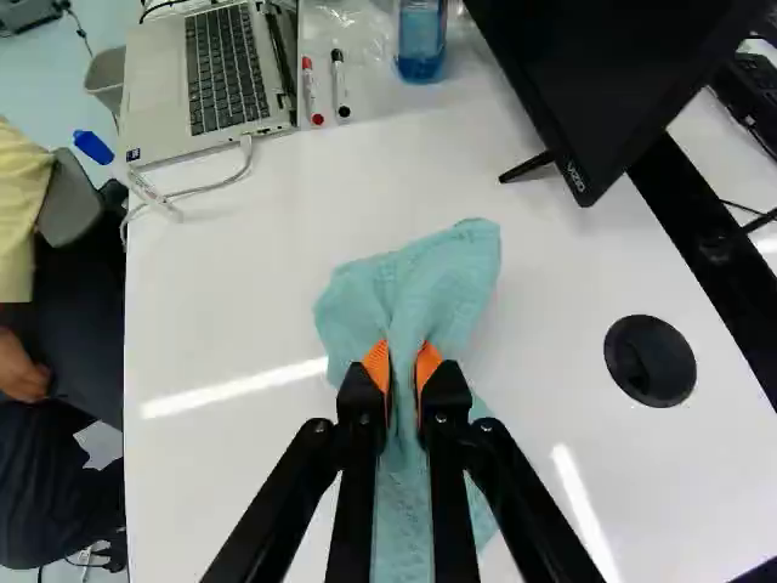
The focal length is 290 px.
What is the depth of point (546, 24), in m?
0.264
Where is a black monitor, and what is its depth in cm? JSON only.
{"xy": [602, 72], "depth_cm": 22.5}
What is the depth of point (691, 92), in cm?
17.6
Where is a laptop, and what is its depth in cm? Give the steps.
Location: (211, 81)
Endpoints: (123, 98), (295, 57)
Apparent span = √((295 - 123)² + (98 - 57)²) = 177 px
Actual span ≈ 24.1 cm
Depth = focal length · actual span / apparent span = 290 · 24.1 / 177 = 39.5 cm
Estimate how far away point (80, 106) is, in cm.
148.6
